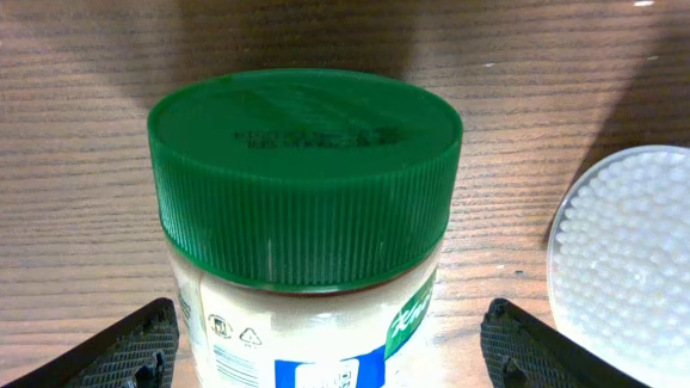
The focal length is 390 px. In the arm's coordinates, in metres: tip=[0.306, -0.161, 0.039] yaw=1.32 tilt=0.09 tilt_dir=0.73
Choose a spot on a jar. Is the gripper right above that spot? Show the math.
Jar: pixel (301, 205)
Where the gripper would land: (325, 319)
Error right in the picture: about -0.005 m
Error up in the picture: about 0.043 m
Picture right, in the arm's axes = (cos(yaw), sin(yaw)) = (cos(1.32), sin(1.32)) = (0.248, 0.969)
Picture up, in the arm's axes = (-sin(yaw), cos(yaw)) = (-0.969, 0.248)
Move = error right * picture right + error up * picture up = -0.005 * (0.248, 0.969) + 0.043 * (-0.969, 0.248) = (-0.043, 0.006) m
Goal = tip + move = (0.306, -0.161) + (-0.043, 0.006) = (0.263, -0.155) m
Distance to move = sqrt((-0.043)^2 + 0.006^2) = 0.043 m
Lined up (within 0.02 m)? 0.043 >= 0.02, so no
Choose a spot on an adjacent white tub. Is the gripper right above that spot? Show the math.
Adjacent white tub: pixel (644, 264)
Where the gripper would land: (325, 319)
Error right in the picture: about 0.091 m
Error up in the picture: about 0.003 m
Picture right, in the arm's axes = (cos(yaw), sin(yaw)) = (cos(1.32), sin(1.32)) = (0.248, 0.969)
Picture up, in the arm's axes = (-sin(yaw), cos(yaw)) = (-0.969, 0.248)
Move = error right * picture right + error up * picture up = 0.091 * (0.248, 0.969) + 0.003 * (-0.969, 0.248) = (0.020, 0.089) m
Goal = tip + move = (0.306, -0.161) + (0.020, 0.089) = (0.326, -0.072) m
Distance to move = sqrt(0.020^2 + 0.089^2) = 0.091 m
Lined up (within 0.02 m)? 0.091 >= 0.02, so no
